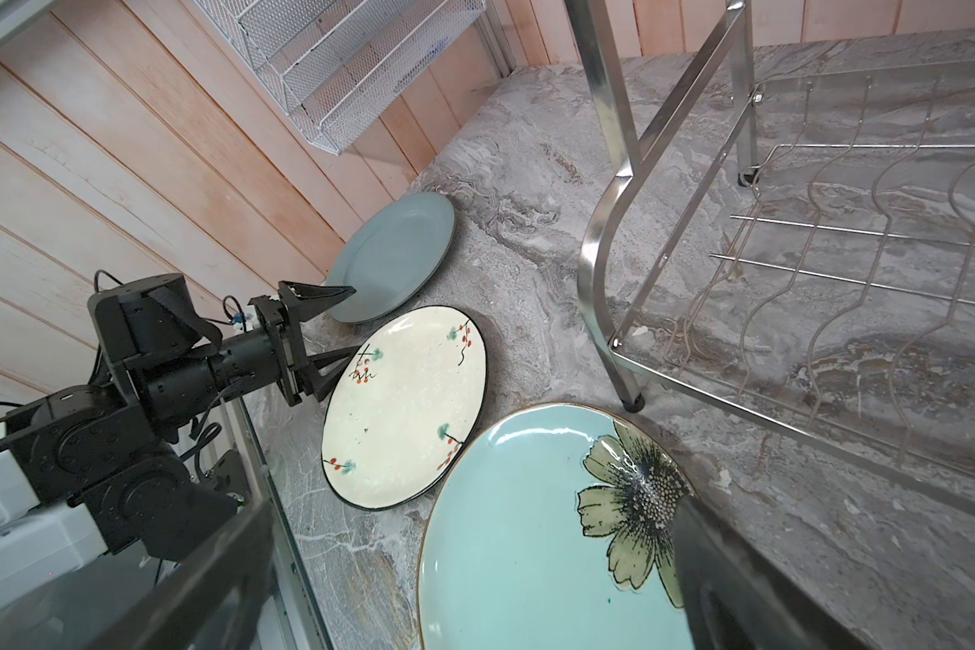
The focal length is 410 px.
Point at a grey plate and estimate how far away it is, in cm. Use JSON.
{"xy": [396, 250], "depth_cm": 60.2}
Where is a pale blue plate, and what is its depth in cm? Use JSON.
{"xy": [522, 593], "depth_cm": 27.5}
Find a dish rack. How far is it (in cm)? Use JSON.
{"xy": [330, 5], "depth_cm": 56.1}
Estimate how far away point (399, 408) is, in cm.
42.3
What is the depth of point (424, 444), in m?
0.381
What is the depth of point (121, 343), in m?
0.317
